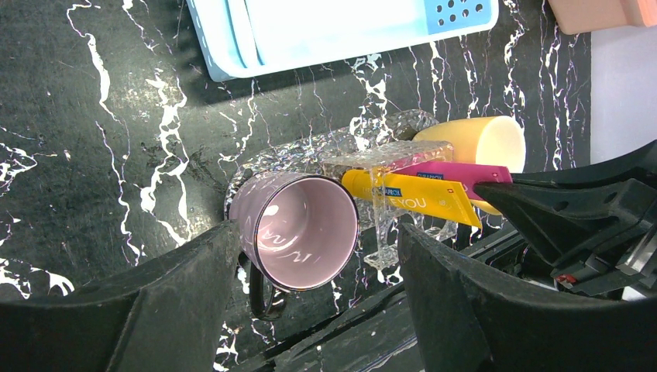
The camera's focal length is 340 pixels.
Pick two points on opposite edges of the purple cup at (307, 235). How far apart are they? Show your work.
Real size ~ 9.2 cm
Endpoints: (245, 251), (357, 223)
Size in pixels = sqrt((357 - 245)**2 + (251 - 223)**2) = 115 px
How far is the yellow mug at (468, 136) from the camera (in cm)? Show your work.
Real size ~ 10.1 cm
Endpoints: (427, 128), (525, 147)
Size in pixels = sqrt((525 - 427)**2 + (147 - 128)**2) = 100 px
Depth = focal length * real size / size in pixels = 340 * 10.1 / 100 = 34.3 cm
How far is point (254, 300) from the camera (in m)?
0.267
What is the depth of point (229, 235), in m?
0.136
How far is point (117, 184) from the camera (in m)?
0.264
